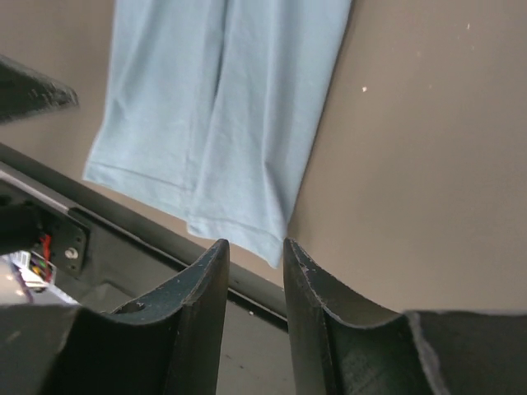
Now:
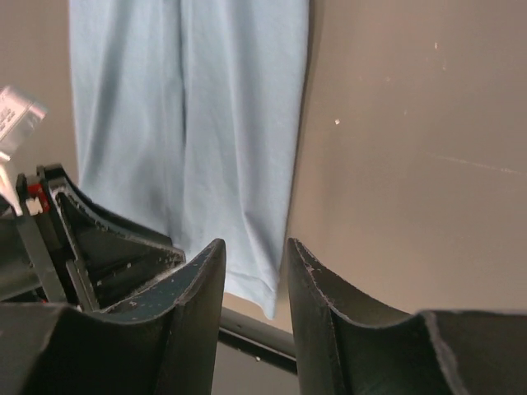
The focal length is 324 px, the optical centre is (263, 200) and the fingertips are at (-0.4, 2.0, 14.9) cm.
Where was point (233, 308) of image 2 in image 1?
[237, 260]
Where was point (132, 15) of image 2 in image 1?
out of view
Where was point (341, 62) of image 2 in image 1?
[377, 33]
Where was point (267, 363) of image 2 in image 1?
[259, 318]
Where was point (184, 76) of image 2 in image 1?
[225, 29]
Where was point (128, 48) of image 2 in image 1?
[174, 0]
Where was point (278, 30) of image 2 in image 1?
out of view
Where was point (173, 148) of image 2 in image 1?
[203, 96]
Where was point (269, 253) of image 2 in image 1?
[282, 206]
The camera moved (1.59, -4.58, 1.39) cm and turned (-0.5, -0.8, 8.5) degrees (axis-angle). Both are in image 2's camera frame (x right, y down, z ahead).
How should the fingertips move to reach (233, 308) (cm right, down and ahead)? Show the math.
Same point in image 1: (237, 260)
Lens distortion: small
Corrected for the turn = (237, 260) rotated by (0.5, 0.8, -8.5) degrees = (250, 260)
Disparity in y = 260 - 308 = -48 px
Pixels from centre = 260 - 200 = 60 px
Depth = (focal length × move down - pixels from centre × move ahead) / disparity = (324 × (-4.58) - 60 × 1.39) / (-48) = (-1483.92 - 83.4) / (-48) = -1567.32 / (-48) = 32.7 cm
Right of the camera = (x - centre x) × depth / focal length = (233 - 263) × 32.7 / 324 = -3.0 cm
Down from the camera = (y - centre y) × depth / focal length = (308 - 200) × 32.7 / 324 = 10.9 cm
Offset = (right, down, depth) - fingertips = (-3.0, 10.9, 32.7) - (-0.4, 2.0, 14.9) = (-2.6, 8.9, 17.8) cm
Would closing now pinch that exact spot? no
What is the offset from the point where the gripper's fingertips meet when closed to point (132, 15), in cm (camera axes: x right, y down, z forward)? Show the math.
Same point in image 1: out of view, so can't triangulate
Estimated depth ≈ 28.1 cm
Right of the camera ≈ -11.5 cm
Down from the camera ≈ -16.3 cm
Offset = (right, down, depth) - fingertips = (-11.5, -16.3, 28.1) - (-0.4, 2.0, 14.9) = (-11.1, -18.3, 13.2) cm
Would closing now pinch that exact spot? no
